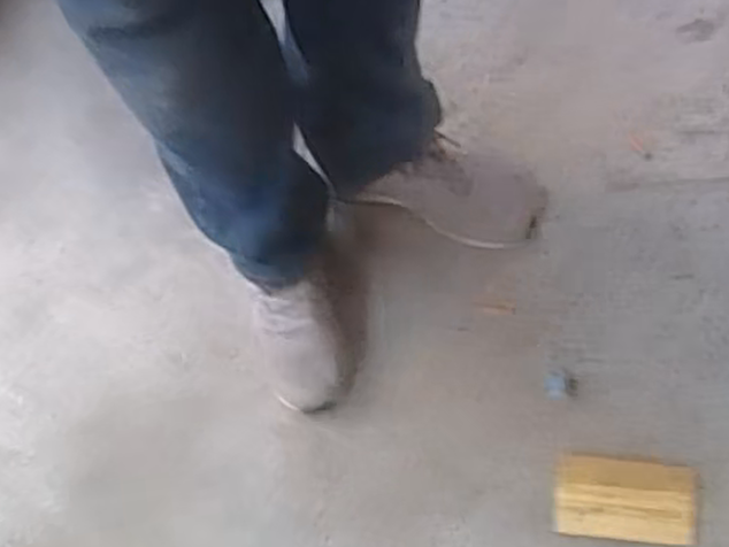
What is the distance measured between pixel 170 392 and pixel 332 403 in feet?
0.594

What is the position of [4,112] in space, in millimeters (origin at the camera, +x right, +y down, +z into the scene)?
(-430, -189, 1119)

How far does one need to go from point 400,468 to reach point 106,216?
457 mm

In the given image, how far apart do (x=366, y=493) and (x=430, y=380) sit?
0.463 feet

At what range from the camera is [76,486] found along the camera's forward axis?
3.022 feet

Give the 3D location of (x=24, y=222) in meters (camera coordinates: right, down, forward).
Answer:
(-0.392, -0.054, 1.063)

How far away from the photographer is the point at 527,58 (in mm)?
1148

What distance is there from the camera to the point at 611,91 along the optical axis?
1.087m

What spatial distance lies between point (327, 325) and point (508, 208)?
25.5cm

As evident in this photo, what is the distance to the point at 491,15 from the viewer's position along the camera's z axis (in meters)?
1.203

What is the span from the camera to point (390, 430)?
2.959 feet

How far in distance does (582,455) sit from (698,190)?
0.360m

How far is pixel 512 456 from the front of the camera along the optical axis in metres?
0.874

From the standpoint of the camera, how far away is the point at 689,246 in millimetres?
950

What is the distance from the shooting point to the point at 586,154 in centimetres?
103.4

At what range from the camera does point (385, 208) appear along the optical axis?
1.000 metres

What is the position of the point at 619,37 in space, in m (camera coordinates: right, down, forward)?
(0.342, -0.311, 1.133)
